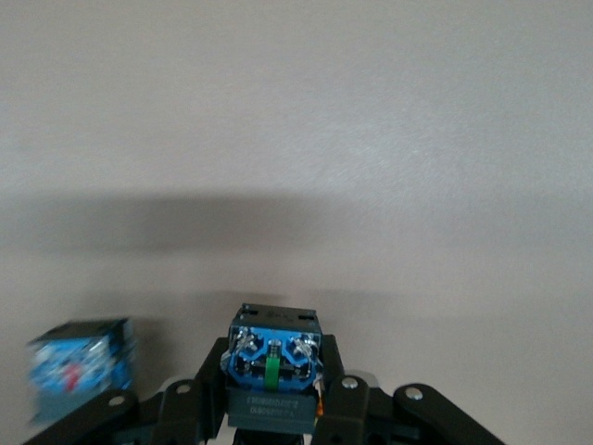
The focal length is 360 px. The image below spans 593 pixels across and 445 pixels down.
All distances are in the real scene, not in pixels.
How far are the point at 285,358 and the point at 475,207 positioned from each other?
0.426 ft

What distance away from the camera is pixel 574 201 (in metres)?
0.19

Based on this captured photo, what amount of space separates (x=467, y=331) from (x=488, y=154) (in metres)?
0.10

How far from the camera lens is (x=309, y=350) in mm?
138

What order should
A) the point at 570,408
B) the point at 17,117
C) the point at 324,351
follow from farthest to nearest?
the point at 570,408 → the point at 17,117 → the point at 324,351

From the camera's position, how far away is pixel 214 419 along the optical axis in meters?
0.12

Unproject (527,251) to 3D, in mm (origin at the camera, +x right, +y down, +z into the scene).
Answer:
(126, 15, 196)

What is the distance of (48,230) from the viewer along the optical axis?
0.19m

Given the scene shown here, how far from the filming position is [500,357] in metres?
0.20

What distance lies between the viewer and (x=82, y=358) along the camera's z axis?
0.17m

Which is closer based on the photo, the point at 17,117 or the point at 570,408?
the point at 17,117

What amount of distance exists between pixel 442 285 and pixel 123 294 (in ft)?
0.57

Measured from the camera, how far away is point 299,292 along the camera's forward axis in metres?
0.20

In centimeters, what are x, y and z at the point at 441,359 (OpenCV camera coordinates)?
(8.1, 7.7, 20.2)

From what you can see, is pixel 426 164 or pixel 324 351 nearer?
pixel 324 351

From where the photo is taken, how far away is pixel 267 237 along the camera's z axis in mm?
191

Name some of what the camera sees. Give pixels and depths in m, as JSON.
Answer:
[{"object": "blurred blue block", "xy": [80, 364], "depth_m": 0.170}]

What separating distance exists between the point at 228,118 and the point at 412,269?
0.415ft
